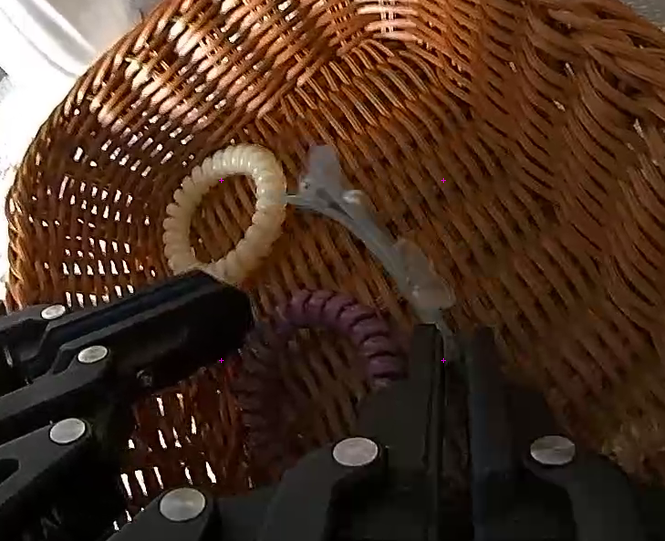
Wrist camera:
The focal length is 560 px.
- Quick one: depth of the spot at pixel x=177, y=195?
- I'd estimate 20.4 cm.
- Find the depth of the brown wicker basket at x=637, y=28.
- About 9.6 cm.
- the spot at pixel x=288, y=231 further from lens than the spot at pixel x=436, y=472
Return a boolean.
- true
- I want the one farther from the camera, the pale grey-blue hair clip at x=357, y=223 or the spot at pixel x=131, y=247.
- The spot at pixel x=131, y=247 is the more distant one.
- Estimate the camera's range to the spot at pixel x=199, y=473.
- Roughly 15.4 cm.
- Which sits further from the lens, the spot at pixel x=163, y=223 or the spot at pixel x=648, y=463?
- The spot at pixel x=163, y=223, I'd say.
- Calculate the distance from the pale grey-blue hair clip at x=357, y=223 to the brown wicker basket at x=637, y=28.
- roughly 9.0 cm
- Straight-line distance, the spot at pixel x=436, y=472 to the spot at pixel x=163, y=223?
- About 15.2 cm.
